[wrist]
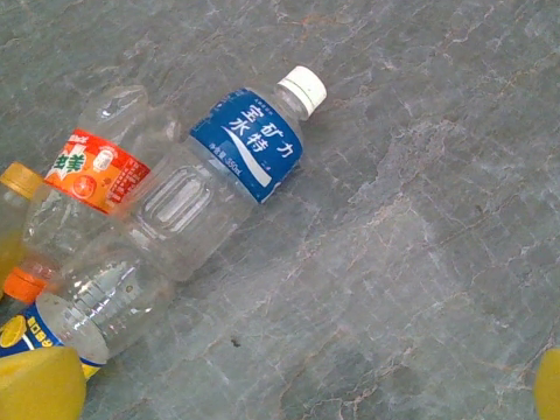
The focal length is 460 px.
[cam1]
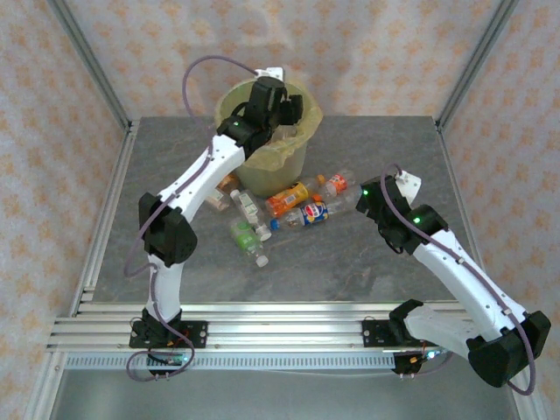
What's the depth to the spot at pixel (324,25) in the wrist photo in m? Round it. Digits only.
0.37

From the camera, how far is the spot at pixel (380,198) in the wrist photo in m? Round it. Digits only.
0.32

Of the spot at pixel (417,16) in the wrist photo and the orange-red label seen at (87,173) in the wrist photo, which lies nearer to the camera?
orange-red label seen at (87,173) in the wrist photo

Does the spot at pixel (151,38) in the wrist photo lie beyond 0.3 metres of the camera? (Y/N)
Y

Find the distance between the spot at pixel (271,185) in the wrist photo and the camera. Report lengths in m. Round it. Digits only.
0.30

